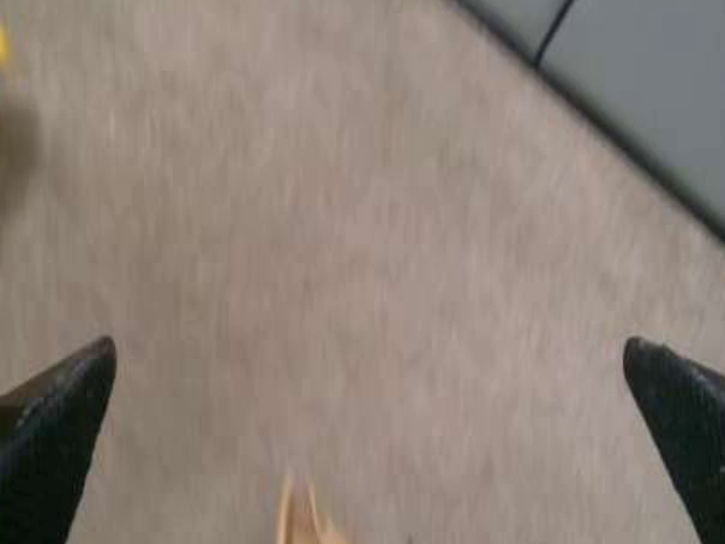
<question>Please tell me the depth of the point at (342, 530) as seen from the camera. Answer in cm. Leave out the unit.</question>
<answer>37.3</answer>
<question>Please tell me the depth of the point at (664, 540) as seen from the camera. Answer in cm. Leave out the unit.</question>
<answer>48.3</answer>
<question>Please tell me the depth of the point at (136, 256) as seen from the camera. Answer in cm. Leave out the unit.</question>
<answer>40.1</answer>
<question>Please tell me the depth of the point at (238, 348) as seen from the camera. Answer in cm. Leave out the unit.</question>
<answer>40.1</answer>
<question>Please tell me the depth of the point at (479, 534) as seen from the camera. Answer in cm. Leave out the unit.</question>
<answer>41.4</answer>
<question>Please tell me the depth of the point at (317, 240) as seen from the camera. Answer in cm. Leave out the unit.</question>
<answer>47.5</answer>
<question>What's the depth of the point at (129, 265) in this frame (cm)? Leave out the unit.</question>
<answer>39.5</answer>
